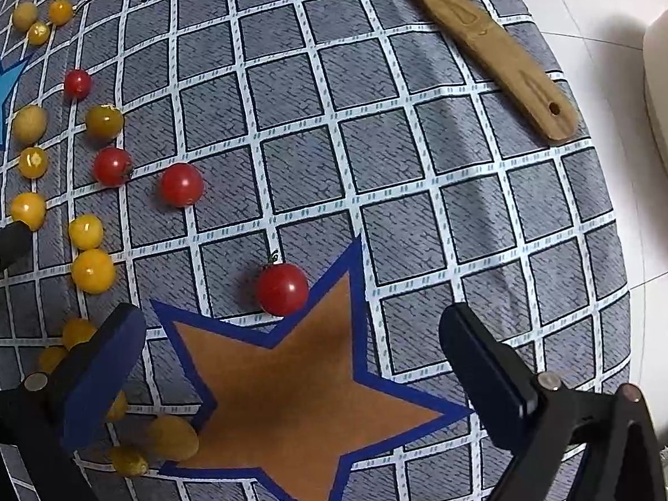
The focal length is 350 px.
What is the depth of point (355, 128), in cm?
16.5
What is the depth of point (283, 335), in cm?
15.2
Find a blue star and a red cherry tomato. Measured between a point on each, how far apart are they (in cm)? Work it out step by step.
Blue star: at (294, 405), depth ≈ 14.5 cm
Red cherry tomato: at (281, 286), depth ≈ 14.0 cm
Offset across the image ≈ 6.0 cm
Depth offset = 14.5 − 14.0 = 0.5 cm
Straight-line distance = √(offset across the image² + depth offset²) = √(6.0² + 0.5²) = 6.0 cm
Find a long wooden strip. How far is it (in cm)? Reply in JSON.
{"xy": [506, 61], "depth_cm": 15.0}
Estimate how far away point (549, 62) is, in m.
0.151
